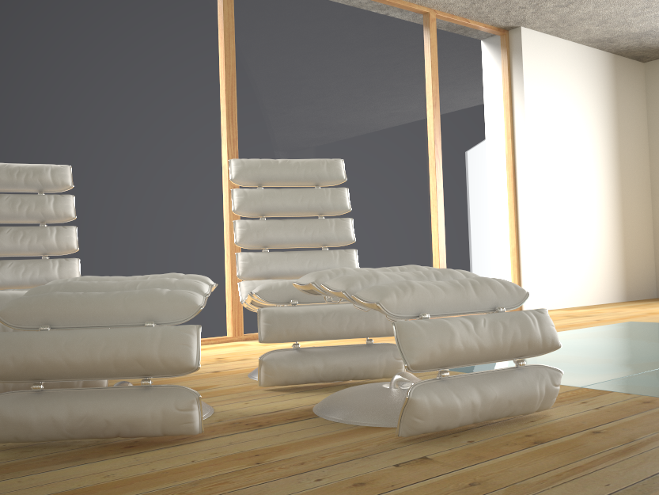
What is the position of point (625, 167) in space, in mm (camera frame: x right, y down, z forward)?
(2944, -796, 7061)

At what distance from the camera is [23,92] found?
358 cm

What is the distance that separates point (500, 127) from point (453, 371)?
3684 mm

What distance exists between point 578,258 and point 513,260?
78cm

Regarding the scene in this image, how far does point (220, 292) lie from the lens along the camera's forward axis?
4263 millimetres

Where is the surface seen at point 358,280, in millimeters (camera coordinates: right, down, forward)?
(83, 94, 1992)

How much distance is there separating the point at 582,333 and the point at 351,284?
103 inches

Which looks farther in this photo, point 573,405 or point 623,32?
point 623,32

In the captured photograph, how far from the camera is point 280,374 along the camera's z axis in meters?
2.52

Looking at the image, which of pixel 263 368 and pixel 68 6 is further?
pixel 68 6

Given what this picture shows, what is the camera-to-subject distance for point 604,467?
4.94ft

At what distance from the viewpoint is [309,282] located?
6.91 feet

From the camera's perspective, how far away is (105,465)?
1621mm

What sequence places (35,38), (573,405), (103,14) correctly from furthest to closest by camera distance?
(103,14), (35,38), (573,405)

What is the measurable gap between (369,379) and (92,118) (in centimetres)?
218

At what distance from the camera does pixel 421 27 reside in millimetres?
5496

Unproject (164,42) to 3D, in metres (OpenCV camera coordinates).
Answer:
(-0.97, -1.21, 4.10)

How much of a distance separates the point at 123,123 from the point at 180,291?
7.36ft

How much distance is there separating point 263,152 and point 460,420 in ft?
9.87

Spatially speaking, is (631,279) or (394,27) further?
(631,279)

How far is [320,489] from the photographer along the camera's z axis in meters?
1.41

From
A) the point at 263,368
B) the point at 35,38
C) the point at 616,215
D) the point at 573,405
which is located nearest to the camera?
the point at 573,405

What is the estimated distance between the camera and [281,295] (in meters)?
2.59
